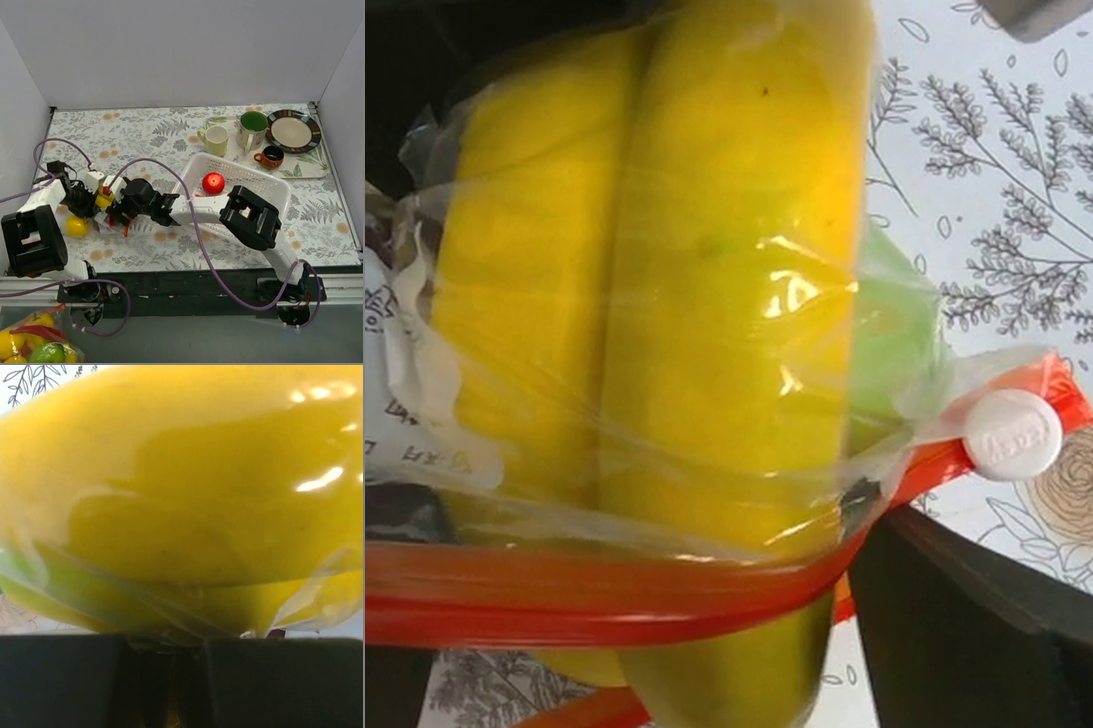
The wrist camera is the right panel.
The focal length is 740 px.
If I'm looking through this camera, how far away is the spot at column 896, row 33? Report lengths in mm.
251 mm
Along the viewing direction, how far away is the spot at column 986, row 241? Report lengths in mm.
238 mm
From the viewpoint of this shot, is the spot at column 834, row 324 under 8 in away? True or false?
True
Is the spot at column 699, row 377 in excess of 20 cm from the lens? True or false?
False
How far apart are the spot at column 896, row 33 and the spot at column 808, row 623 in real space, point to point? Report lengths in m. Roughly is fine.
0.21 m
